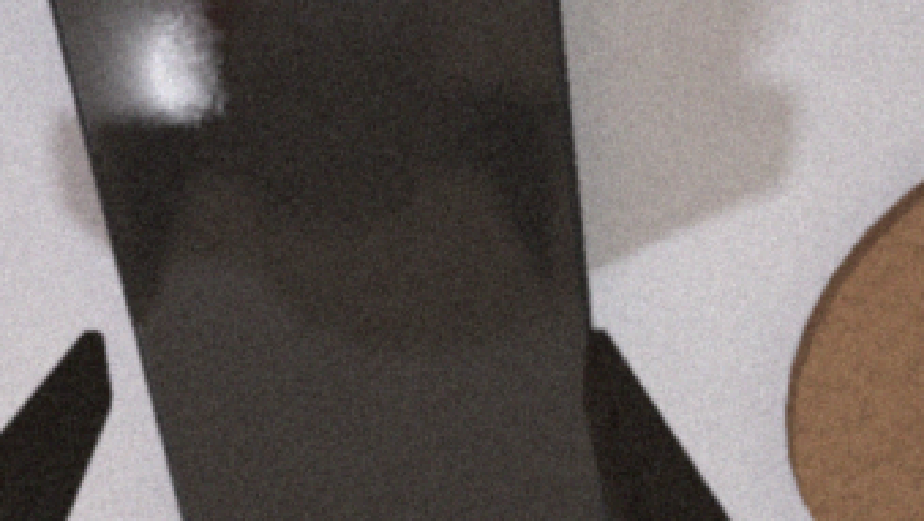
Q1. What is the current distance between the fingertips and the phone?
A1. ~2.1 centimeters

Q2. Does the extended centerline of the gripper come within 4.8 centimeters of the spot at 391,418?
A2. Yes

